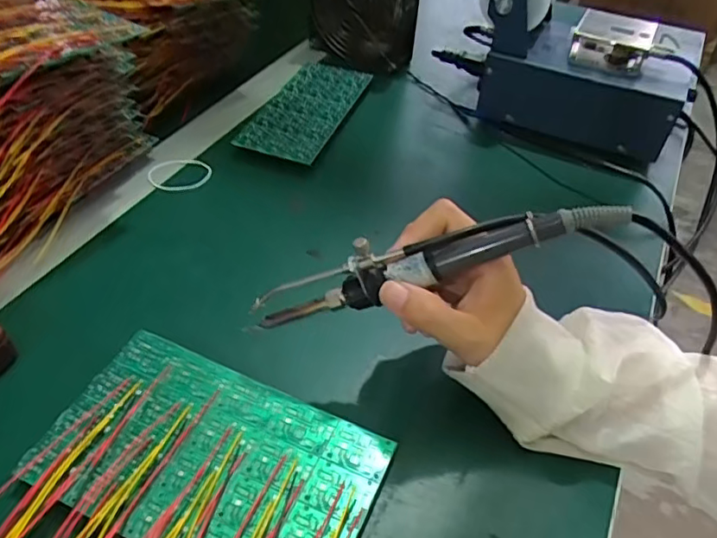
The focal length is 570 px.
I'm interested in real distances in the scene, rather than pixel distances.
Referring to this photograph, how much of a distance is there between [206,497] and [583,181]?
40.4 cm

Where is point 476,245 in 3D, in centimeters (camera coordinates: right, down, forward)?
(6.0, -1.2, 29.1)

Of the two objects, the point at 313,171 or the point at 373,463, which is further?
the point at 313,171

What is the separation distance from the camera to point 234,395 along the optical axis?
1.086 ft

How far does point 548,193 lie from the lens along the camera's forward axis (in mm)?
510

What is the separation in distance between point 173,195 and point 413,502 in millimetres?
309

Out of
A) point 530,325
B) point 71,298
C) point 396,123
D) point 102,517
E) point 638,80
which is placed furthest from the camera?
point 396,123

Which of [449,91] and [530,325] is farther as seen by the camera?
[449,91]

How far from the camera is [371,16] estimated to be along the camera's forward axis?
1.974ft

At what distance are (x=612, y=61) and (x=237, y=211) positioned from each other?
36.5 centimetres

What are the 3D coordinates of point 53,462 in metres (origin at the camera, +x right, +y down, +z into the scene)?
(-0.160, 0.101, 0.298)

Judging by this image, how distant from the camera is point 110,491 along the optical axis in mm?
288

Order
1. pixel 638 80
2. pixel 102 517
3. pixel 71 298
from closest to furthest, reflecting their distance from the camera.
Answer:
pixel 102 517
pixel 71 298
pixel 638 80

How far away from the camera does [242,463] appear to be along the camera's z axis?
11.91 inches

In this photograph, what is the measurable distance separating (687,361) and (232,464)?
0.259m

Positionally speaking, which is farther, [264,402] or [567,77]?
[567,77]

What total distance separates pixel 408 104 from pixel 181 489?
44.9cm

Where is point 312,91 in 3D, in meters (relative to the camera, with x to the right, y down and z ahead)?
(-0.047, -0.179, 0.574)

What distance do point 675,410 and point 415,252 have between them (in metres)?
0.165

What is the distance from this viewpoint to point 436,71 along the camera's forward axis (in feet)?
1.941

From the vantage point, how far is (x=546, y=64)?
51.6cm

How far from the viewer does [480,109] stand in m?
0.556

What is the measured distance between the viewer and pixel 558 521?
0.304 m
